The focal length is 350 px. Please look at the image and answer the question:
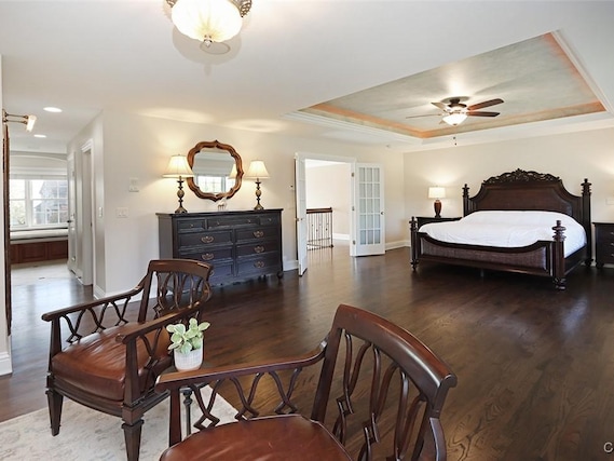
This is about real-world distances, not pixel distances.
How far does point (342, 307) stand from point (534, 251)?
4615 millimetres

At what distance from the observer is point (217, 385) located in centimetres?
119

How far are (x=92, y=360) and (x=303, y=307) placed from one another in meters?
2.57

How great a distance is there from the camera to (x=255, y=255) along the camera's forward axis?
527 centimetres

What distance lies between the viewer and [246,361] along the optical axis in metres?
2.71

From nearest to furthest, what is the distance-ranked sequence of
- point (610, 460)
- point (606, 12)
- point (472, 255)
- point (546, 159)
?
1. point (610, 460)
2. point (606, 12)
3. point (472, 255)
4. point (546, 159)

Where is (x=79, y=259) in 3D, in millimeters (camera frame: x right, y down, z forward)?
(-3862, 492, 5926)

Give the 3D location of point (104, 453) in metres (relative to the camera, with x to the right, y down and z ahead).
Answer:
(-1.00, 1.09, 1.72)

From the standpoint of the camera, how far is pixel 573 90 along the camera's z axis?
4.60m

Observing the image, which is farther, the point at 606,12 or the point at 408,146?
the point at 408,146

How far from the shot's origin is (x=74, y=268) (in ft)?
20.6

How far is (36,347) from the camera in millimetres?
3074

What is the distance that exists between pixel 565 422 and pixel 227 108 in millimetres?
4251

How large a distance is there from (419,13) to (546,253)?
3865 millimetres

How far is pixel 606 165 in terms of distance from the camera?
601cm

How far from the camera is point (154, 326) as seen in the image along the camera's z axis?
1.64 meters

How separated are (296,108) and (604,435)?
3.98 meters

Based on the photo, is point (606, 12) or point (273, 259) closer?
point (606, 12)

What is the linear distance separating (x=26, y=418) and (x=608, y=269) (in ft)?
24.8

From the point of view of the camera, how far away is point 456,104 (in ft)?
15.7

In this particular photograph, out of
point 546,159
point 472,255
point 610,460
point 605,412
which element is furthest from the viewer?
point 546,159

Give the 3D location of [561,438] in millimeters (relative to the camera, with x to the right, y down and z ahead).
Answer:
(1279, 1046, 1791)

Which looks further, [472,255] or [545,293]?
[472,255]
